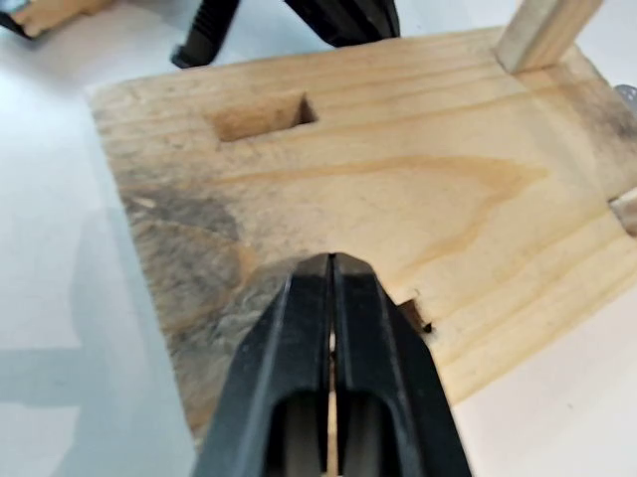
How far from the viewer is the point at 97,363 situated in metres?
0.11

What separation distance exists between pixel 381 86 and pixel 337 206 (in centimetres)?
6.4

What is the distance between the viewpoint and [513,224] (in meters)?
0.12

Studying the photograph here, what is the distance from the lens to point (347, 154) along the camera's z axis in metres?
0.12

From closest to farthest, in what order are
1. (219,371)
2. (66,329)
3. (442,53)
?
(219,371), (66,329), (442,53)

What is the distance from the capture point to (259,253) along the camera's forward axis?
97 mm

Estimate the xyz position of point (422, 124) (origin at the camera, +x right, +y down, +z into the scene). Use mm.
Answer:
(43, -55, 129)

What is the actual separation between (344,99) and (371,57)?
0.03 m

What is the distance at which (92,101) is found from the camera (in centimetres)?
10.9

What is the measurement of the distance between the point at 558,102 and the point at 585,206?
58mm

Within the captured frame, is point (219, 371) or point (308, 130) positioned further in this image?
point (308, 130)

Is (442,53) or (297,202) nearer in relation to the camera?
(297,202)

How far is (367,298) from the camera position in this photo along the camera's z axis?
0.07 m

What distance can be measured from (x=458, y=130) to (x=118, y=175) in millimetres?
133

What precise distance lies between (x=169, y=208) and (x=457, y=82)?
138 mm

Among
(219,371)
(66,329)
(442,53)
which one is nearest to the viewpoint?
(219,371)

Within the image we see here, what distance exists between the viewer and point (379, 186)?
11.6 centimetres

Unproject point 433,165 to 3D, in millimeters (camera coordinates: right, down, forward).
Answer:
(45, -36, 123)

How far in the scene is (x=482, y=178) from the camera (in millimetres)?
125

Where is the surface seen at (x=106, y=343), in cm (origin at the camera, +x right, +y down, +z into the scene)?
(-8.0, 3.4, 11.3)

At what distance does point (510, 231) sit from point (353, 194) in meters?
0.06

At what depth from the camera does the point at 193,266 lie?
0.09 meters
